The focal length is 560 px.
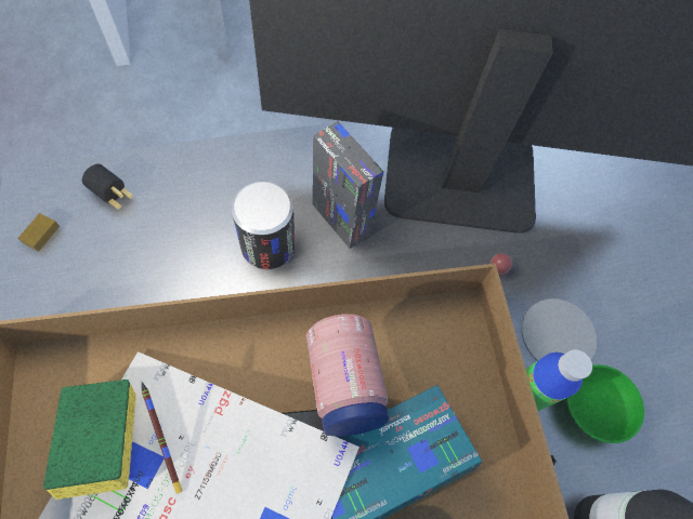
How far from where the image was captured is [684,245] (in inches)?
31.97

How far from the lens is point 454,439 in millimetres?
605

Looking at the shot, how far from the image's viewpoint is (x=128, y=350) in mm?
695

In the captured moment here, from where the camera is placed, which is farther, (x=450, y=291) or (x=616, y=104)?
(x=450, y=291)

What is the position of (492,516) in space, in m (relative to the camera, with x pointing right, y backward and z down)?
(0.167, -0.641, 0.294)

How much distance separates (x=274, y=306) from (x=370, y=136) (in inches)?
12.57

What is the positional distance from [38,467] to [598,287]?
0.74 metres

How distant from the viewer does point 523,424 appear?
2.151ft

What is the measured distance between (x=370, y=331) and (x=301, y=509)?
19.8 centimetres

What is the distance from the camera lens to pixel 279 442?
2.011 ft

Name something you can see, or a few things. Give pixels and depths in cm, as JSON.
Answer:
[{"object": "coaster", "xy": [558, 329], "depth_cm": 74.1}, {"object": "can", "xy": [264, 224], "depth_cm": 66.1}, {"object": "bottle", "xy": [558, 376], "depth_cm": 59.0}, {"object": "monitor", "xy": [484, 89], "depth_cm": 62.9}]

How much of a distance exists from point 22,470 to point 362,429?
1.271 ft

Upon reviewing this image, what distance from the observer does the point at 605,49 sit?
59.3 cm

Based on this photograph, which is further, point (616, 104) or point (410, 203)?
point (410, 203)

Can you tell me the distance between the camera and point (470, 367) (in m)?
0.71

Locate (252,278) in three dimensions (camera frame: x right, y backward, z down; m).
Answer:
(-0.125, -0.749, 0.025)

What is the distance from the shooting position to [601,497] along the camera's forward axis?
24.15 inches
